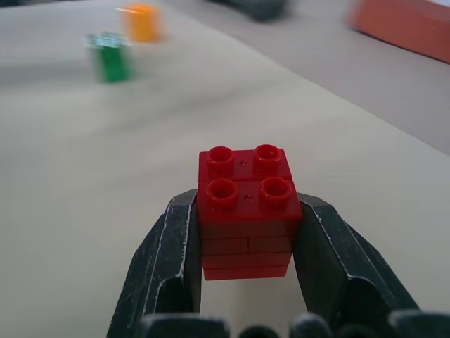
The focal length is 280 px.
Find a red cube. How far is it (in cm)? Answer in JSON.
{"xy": [247, 211], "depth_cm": 7.9}
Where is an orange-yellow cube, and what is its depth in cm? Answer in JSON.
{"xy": [143, 21], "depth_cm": 35.1}
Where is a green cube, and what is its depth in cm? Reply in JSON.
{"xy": [111, 60], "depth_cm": 27.2}
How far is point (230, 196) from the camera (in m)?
0.077
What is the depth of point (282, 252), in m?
0.089
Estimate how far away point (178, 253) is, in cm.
6.2
